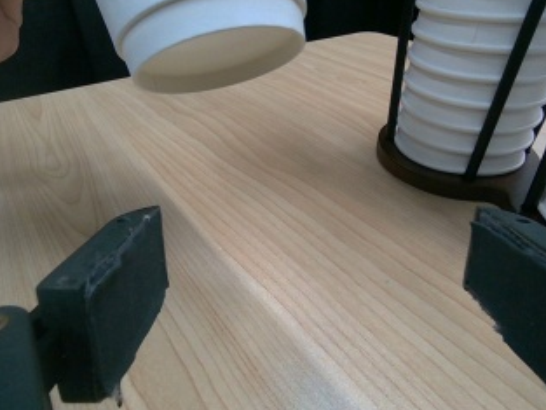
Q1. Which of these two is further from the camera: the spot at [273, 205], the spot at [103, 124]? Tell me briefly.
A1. Probably the spot at [103, 124].

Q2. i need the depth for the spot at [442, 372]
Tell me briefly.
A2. It's roughly 14.5 centimetres from the lens.

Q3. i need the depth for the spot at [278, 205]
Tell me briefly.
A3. That's 23.2 centimetres.

